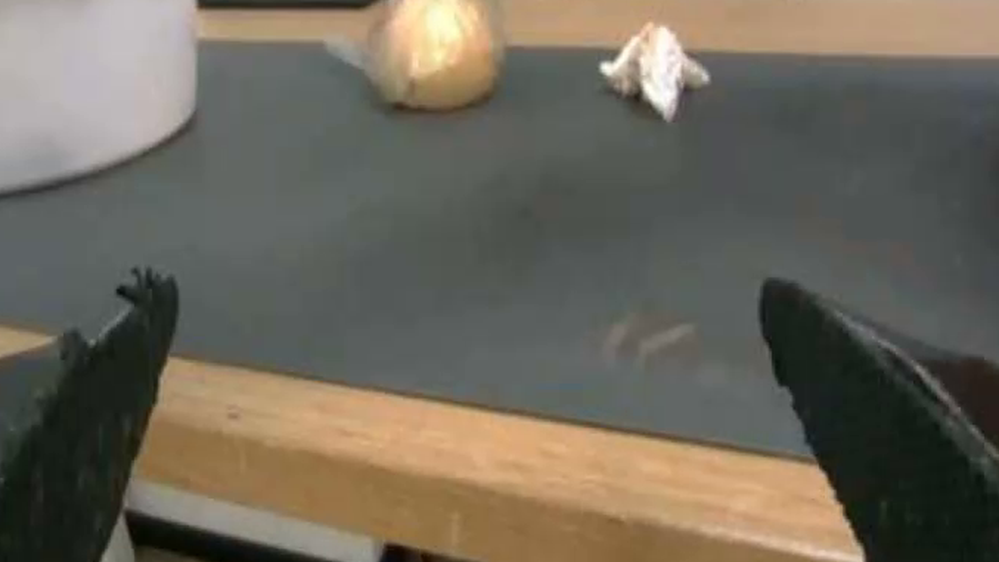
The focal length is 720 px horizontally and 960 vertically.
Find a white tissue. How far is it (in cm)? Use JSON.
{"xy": [651, 70], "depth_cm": 42.3}
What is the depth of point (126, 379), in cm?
10.5
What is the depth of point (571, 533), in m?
0.206
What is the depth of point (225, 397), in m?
0.238
